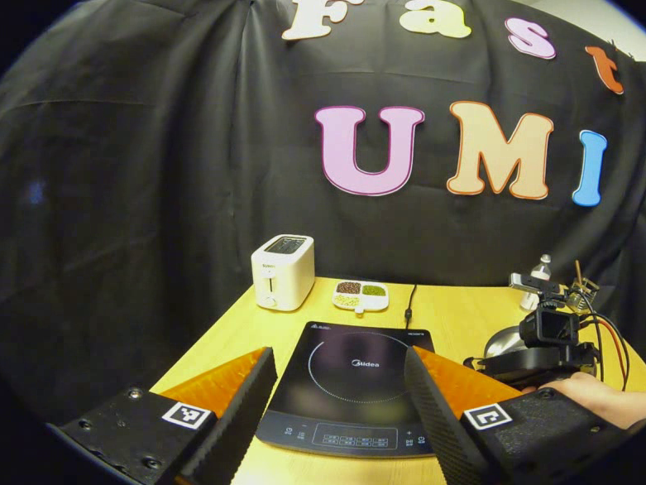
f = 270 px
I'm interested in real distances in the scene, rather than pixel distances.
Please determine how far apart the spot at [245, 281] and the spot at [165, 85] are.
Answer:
0.786 metres
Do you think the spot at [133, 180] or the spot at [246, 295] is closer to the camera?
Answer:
the spot at [133, 180]
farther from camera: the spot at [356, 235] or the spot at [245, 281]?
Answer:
the spot at [245, 281]
